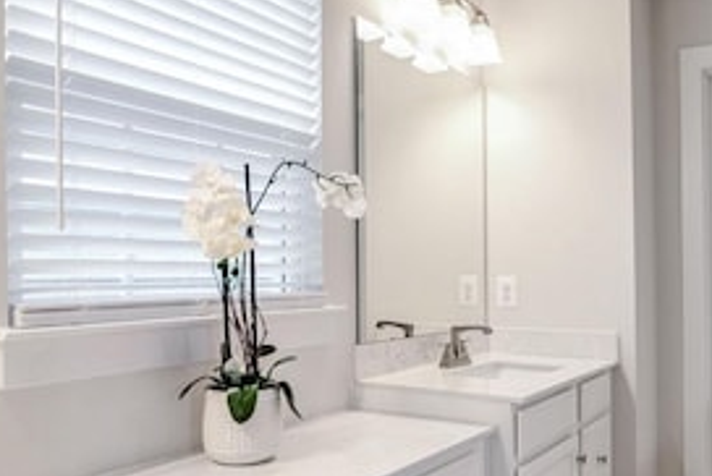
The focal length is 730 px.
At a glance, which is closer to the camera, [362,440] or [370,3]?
[362,440]

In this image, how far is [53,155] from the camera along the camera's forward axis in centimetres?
152

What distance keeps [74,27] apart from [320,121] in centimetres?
72

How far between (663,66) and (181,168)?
6.95 ft

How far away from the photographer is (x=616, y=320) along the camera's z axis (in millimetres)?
2604

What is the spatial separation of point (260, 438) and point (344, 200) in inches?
25.6

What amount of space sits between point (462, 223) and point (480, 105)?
0.52 metres

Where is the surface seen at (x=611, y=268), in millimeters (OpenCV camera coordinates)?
(952, 115, 2624)

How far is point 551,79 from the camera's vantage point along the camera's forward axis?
2.85m

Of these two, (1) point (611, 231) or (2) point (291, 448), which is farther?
(1) point (611, 231)

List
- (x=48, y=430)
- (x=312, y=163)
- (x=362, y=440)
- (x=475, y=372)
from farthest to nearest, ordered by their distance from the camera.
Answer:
(x=475, y=372), (x=312, y=163), (x=362, y=440), (x=48, y=430)

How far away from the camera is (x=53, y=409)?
145 cm

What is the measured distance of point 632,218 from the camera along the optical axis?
261 cm

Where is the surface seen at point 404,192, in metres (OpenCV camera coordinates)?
(0.17, -0.14, 2.44)

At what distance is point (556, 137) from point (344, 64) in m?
0.99

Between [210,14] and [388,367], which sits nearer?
[210,14]

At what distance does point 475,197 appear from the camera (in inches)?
113

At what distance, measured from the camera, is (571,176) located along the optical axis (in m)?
2.75

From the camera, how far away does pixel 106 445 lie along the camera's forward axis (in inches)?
60.1

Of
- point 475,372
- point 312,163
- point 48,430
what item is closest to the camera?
point 48,430

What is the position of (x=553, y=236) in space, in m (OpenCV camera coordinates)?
(0.77, 0.00, 2.78)

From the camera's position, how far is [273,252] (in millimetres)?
1987

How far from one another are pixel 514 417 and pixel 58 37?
1.31 metres
